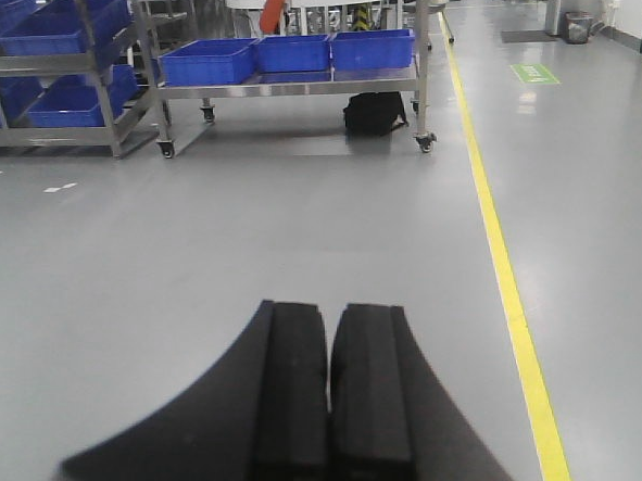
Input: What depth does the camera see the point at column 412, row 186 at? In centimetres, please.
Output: I'd estimate 240.9 centimetres.
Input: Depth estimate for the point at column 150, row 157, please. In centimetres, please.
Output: It's roughly 290.4 centimetres from the lens.
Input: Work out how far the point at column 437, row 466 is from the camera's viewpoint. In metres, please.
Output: Looks like 0.076 metres.
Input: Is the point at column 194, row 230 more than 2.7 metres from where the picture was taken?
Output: no
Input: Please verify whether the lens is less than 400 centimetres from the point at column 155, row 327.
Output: yes
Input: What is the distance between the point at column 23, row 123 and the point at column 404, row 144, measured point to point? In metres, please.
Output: It comes to 2.147 metres.
